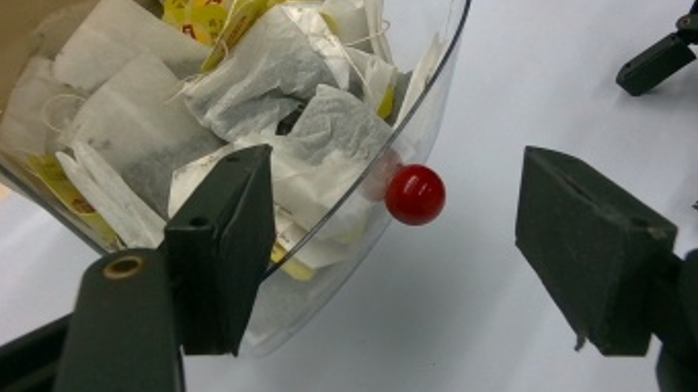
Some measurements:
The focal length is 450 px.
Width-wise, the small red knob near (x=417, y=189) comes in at 0.016 metres.
